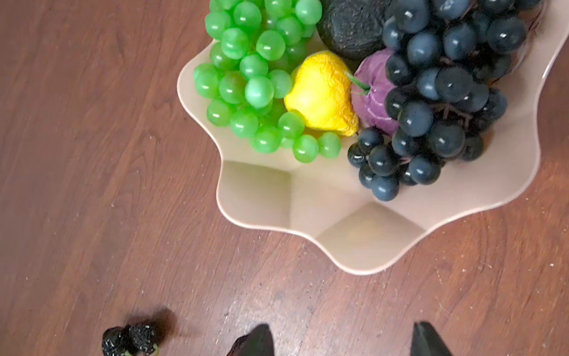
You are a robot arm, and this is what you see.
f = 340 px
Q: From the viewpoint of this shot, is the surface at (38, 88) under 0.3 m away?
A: no
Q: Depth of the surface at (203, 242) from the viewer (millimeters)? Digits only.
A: 334
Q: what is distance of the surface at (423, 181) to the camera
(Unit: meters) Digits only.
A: 0.189
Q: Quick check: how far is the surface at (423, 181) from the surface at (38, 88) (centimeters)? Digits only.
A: 46.8
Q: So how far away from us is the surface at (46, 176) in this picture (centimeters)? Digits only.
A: 43.7
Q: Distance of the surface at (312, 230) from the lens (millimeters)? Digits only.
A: 231
